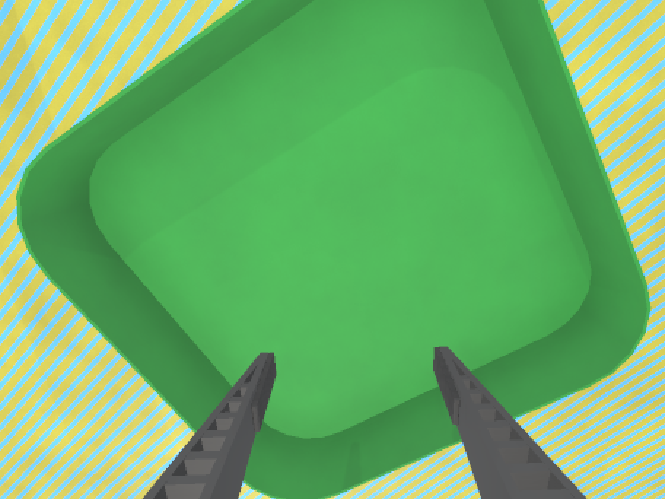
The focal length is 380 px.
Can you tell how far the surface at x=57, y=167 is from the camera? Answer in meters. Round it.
0.24 meters

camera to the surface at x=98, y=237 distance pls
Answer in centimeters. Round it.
28 centimeters

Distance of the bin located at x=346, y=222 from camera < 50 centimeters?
yep

